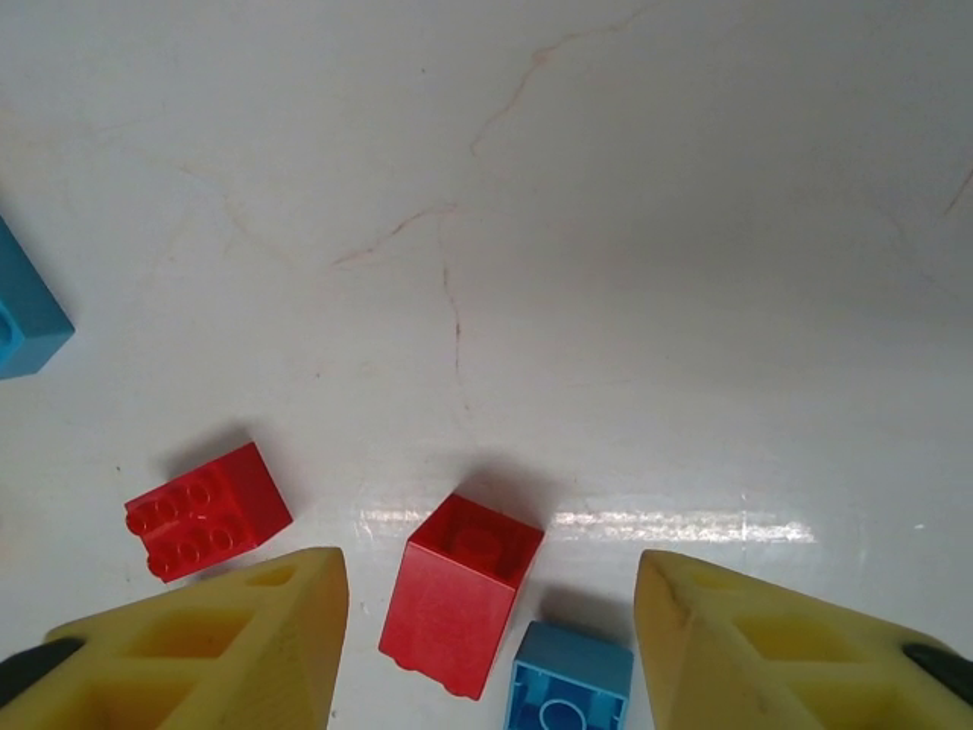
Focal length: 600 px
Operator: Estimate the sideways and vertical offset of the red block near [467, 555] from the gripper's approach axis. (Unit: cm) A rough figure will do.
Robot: left: 1 centimeter and down: 4 centimeters
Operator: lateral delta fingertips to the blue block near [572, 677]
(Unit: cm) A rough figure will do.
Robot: right: 2 centimeters
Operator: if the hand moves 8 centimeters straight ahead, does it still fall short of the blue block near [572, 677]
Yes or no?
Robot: no
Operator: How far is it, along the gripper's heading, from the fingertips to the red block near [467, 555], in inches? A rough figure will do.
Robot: about 2 inches
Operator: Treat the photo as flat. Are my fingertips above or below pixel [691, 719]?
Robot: above
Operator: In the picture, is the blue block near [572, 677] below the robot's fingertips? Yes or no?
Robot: yes
